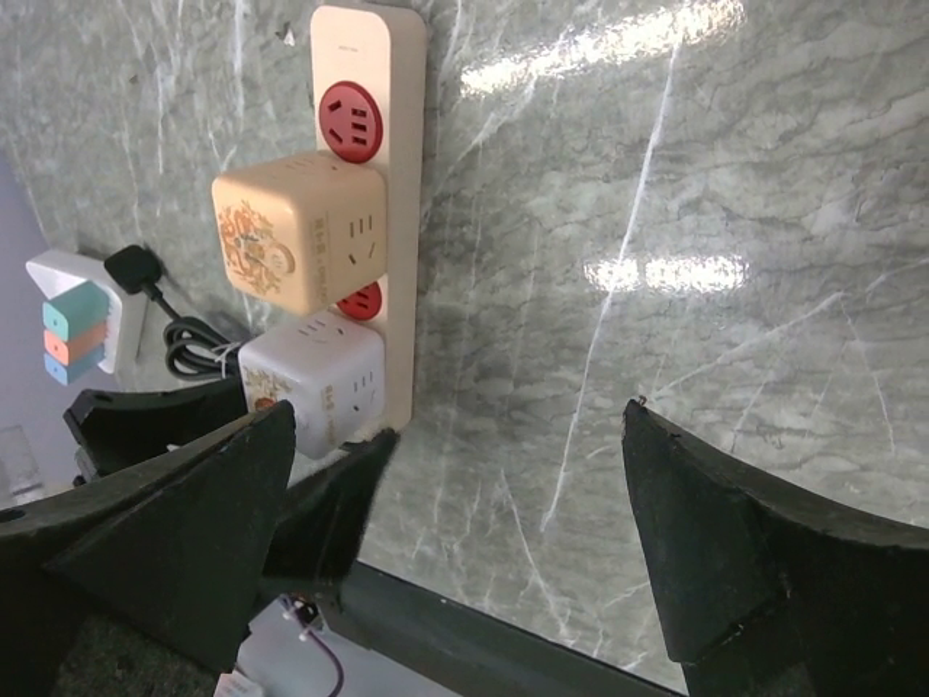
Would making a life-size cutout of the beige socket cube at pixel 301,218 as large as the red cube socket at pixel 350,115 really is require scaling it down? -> yes
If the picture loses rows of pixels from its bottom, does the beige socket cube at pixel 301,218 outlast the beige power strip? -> no
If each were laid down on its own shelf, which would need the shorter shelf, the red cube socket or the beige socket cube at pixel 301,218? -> the red cube socket
